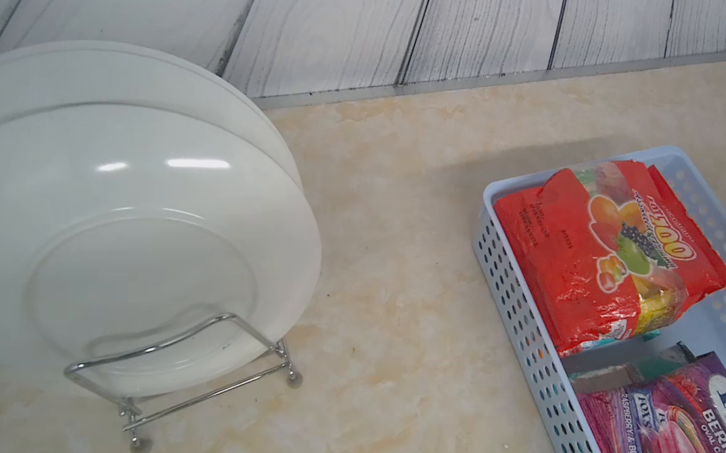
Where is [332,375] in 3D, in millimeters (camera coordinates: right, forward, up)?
(-23, 364, -122)

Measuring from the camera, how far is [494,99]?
0.524 metres

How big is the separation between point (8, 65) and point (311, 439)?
286mm

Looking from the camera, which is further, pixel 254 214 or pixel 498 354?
pixel 498 354

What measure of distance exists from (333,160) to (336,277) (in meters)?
0.130

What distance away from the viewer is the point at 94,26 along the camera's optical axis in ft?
1.396

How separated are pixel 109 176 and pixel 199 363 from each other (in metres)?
0.134

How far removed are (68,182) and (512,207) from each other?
0.291m

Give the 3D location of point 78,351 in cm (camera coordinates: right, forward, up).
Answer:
(-15.7, 26.2, -6.7)

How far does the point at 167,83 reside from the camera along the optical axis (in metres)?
0.242

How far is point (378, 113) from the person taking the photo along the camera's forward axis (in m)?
0.501

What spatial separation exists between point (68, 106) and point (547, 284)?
1.015 feet

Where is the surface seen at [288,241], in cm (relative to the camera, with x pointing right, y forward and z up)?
(-4.5, 27.7, -1.0)

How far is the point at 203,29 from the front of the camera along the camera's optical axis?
1.449ft

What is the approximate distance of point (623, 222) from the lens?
1.023 feet

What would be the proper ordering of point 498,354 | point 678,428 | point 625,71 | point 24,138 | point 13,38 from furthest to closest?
1. point 625,71
2. point 13,38
3. point 498,354
4. point 678,428
5. point 24,138

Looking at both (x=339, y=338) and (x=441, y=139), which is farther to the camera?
(x=441, y=139)

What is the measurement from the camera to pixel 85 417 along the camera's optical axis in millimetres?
349

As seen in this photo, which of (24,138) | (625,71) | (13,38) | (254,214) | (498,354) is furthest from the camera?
(625,71)

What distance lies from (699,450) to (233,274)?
1.197 ft

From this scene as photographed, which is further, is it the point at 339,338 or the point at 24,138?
the point at 339,338

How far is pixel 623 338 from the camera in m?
0.297

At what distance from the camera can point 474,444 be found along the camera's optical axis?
338 millimetres
